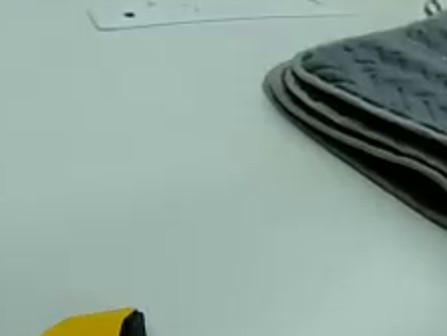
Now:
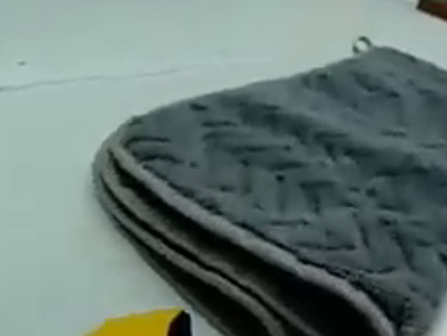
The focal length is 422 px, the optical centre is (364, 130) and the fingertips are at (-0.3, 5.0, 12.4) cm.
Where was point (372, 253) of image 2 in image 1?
out of view
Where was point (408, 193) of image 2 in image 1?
out of view
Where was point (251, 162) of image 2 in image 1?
[404, 89]
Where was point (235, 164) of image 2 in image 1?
[394, 90]
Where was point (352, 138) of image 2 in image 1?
out of view
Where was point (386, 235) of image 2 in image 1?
out of view
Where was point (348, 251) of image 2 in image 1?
out of view
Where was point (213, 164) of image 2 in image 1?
[379, 89]
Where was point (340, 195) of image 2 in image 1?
out of view
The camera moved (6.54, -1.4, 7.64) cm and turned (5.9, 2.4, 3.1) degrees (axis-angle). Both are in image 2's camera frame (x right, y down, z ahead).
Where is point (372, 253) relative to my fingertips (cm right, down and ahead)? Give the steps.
Same point in image 1: out of view, so can't triangulate
Estimated depth ≈ 15.0 cm
Right of the camera = (x - centre x) × depth / focal length = (372 - 364) × 15.0 / 422 = 0.3 cm
Down from the camera = (y - centre y) × depth / focal length = (253 - 130) × 15.0 / 422 = 4.4 cm
Offset = (right, down, depth) - fingertips = (0.3, 4.4, 15.0) - (-0.3, 5.0, 12.4) = (0.6, -0.6, 2.6) cm
Would closing now pinch that exact spot? no
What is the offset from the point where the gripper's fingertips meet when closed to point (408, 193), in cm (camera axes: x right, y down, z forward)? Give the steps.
Same point in image 1: out of view, so can't triangulate
Estimated depth ≈ 20.3 cm
Right of the camera = (x - centre x) × depth / focal length = (408 - 364) × 20.3 / 422 = 2.1 cm
Down from the camera = (y - centre y) × depth / focal length = (193 - 130) × 20.3 / 422 = 3.0 cm
Offset = (right, down, depth) - fingertips = (2.1, 3.0, 20.3) - (-0.3, 5.0, 12.4) = (2.4, -2.0, 7.9) cm
Would closing now pinch that exact spot? no
